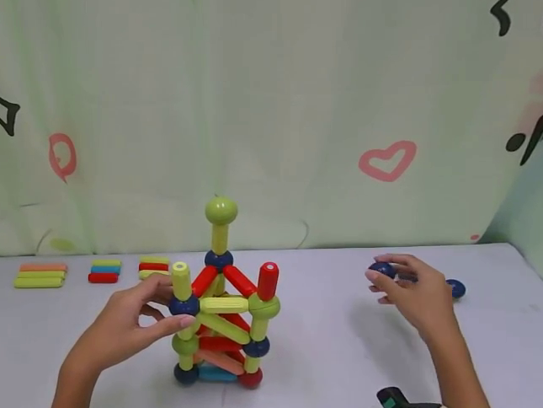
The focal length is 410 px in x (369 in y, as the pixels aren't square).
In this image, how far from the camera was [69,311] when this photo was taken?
2.077 ft

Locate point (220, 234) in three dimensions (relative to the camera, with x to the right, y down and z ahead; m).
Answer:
(-0.056, 0.037, 0.465)

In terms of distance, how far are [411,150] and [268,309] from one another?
1.328ft

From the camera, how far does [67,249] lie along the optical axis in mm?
688

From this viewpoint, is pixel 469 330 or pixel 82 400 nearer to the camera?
pixel 82 400

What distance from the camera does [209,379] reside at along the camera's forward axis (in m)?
0.543

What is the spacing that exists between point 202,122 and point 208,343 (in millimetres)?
354

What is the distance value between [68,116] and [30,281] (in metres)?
0.322

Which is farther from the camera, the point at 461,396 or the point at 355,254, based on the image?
the point at 355,254

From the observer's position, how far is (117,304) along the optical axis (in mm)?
391

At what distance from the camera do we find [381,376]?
59.6 cm

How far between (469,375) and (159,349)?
380mm

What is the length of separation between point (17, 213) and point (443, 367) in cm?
65.4

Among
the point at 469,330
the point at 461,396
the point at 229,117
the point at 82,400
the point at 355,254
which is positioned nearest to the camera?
the point at 82,400

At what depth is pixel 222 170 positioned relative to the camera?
67.4 centimetres

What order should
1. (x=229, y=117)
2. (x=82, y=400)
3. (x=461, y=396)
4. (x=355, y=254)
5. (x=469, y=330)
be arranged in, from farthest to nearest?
1. (x=355, y=254)
2. (x=469, y=330)
3. (x=229, y=117)
4. (x=461, y=396)
5. (x=82, y=400)

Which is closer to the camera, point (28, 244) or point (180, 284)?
point (180, 284)

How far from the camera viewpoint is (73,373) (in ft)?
1.155

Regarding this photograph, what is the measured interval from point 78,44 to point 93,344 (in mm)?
432

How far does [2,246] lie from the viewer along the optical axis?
672mm

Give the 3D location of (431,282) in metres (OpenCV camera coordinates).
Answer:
(0.184, 0.107, 0.557)

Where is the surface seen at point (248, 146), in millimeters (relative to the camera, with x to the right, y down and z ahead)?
(-38, -99, 661)

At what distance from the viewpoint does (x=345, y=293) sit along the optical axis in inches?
28.62
